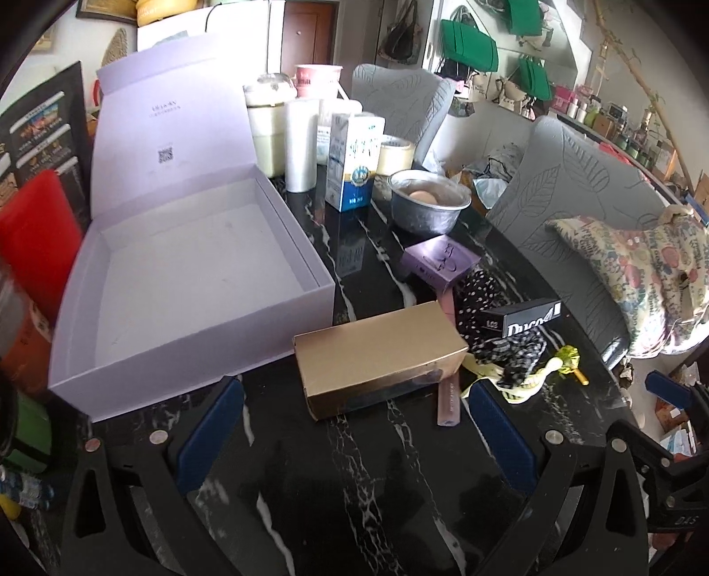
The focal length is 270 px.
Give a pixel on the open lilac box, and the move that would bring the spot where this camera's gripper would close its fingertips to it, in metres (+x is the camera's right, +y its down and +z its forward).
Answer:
[186, 275], offset (-0.163, -0.059, 0.100)

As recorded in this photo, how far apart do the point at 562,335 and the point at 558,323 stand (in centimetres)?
1.6

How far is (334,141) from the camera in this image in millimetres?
271

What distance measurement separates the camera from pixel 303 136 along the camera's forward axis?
11.63 inches

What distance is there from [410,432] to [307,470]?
7.3cm

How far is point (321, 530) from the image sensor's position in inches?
4.62

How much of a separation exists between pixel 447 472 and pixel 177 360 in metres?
0.19

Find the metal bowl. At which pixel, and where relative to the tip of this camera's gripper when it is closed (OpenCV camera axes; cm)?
(429, 206), offset (7.7, -12.9, 12.7)

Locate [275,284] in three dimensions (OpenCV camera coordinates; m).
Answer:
(-0.069, -0.014, 0.235)

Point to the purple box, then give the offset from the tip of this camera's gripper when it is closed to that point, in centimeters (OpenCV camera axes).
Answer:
(439,262), offset (7.7, -6.8, 10.3)

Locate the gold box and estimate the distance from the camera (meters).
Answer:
(377,363), 0.151 meters

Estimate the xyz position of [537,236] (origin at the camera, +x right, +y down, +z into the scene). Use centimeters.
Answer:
(35.1, -12.0, 42.2)

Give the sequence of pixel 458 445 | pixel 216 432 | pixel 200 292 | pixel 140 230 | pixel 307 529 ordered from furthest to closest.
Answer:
pixel 140 230
pixel 200 292
pixel 458 445
pixel 307 529
pixel 216 432

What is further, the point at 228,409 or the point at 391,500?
the point at 391,500

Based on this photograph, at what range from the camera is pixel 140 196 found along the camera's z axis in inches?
8.88

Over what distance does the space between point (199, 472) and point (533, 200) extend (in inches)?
23.39

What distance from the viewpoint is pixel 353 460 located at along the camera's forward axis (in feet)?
0.49

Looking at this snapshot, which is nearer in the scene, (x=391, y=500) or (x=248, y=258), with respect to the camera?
(x=391, y=500)

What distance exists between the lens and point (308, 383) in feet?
0.47

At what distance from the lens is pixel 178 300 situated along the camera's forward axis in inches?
8.28

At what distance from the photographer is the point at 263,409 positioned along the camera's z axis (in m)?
0.17

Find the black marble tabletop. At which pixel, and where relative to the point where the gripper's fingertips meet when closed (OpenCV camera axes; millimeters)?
(355, 496), offset (1, 85, 4)
